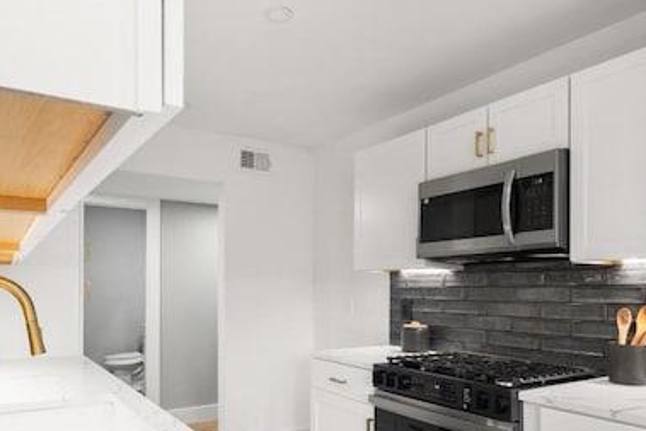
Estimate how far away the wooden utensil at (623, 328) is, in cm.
213.1
